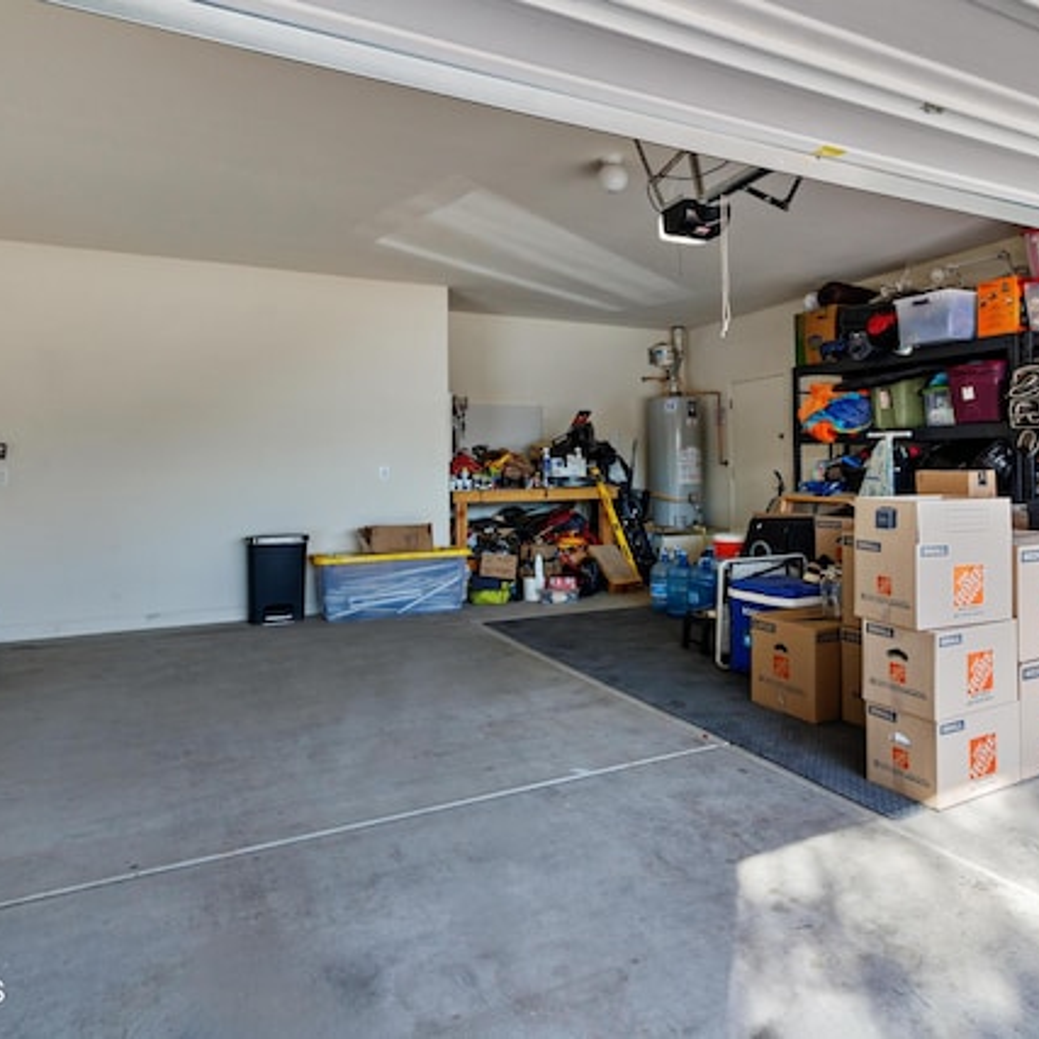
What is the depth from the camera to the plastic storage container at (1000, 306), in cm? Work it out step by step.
Opposite edges: (1001, 276), (1001, 336)
Physical size across the line of sight: about 36.8 cm
Size in pixels = 336 - 276 = 60 px
Focal length: about 770 px
Depth = focal length * physical size / size in pixels = 770 * 36.8 / 60 = 472.3 cm
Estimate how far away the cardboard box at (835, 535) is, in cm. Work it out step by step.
Opposite edges: (833, 513), (833, 563)
Physical size across the line of sight: about 26.7 cm
Size in pixels = 563 - 513 = 50 px
Depth = focal length * physical size / size in pixels = 770 * 26.7 / 50 = 411.2 cm
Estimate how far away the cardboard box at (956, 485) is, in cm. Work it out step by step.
Opposite edges: (915, 483), (997, 483)
Physical size across the line of sight: about 32.5 cm
Size in pixels = 997 - 915 = 82 px
Depth = focal length * physical size / size in pixels = 770 * 32.5 / 82 = 305.2 cm
